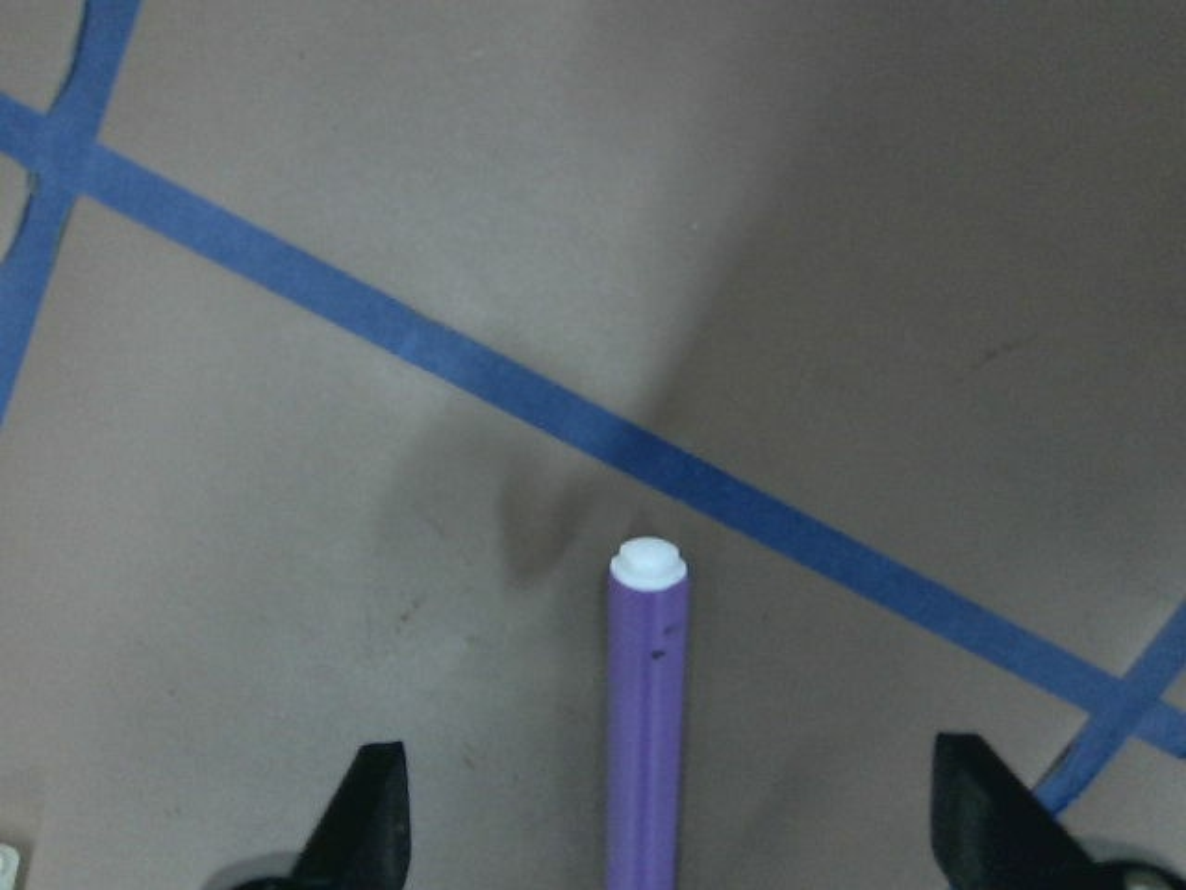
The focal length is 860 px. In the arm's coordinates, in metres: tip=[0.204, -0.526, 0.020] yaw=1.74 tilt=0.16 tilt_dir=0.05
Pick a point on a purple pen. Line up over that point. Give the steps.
Purple pen: at (649, 573)
Going straight down, the gripper lands at: (660, 707)
Offset right in the image ≈ -0.002 m
Offset up in the image ≈ 0.030 m
Image right, in the arm's axes = (cos(yaw), sin(yaw)) = (cos(1.74), sin(1.74)) = (-0.168, 0.986)
Image up, in the arm's axes = (-sin(yaw), cos(yaw)) = (-0.986, -0.168)
Move = offset right × image right + offset up × image up = -0.002 × (-0.168, 0.986) + 0.030 × (-0.986, -0.168) = (-0.029, -0.007) m
New position = tip + move = (0.204, -0.526) + (-0.029, -0.007) = (0.175, -0.533) m
Length of the move = √((-0.029)² + (-0.007)²) = 0.030 m
Lined up before moving (within 0.02 m)? 0.030 ≥ 0.02, so no
